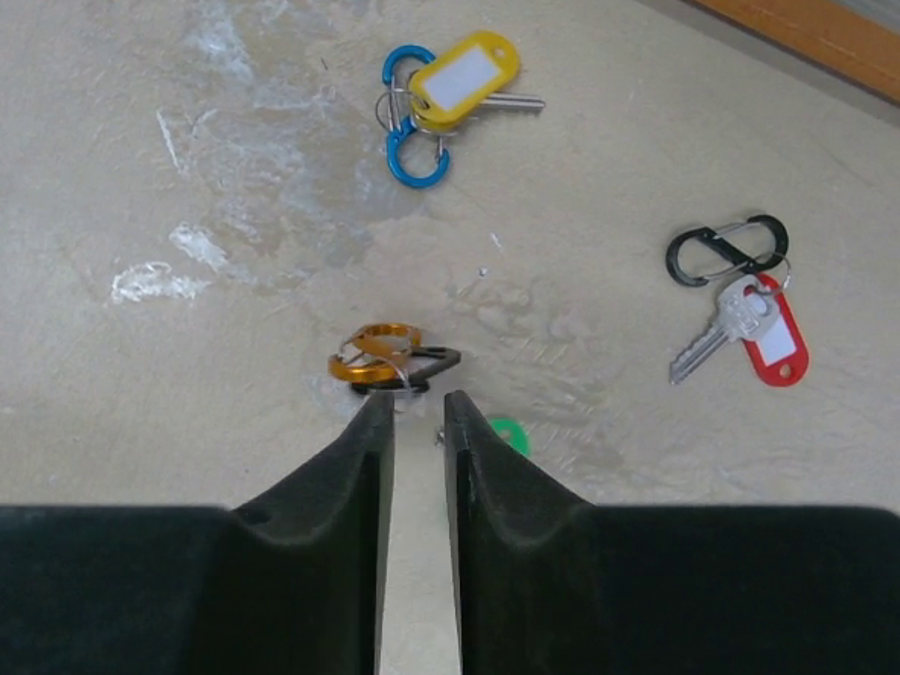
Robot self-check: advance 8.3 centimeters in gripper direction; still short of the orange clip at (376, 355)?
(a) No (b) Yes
a

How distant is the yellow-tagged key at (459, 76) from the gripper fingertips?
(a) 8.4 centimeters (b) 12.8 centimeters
b

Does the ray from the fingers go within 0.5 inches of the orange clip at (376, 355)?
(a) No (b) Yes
a

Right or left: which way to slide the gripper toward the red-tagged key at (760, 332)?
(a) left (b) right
b

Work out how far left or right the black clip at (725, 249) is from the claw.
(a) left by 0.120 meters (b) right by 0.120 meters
b

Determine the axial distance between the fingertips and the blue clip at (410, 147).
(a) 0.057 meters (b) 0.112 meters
b

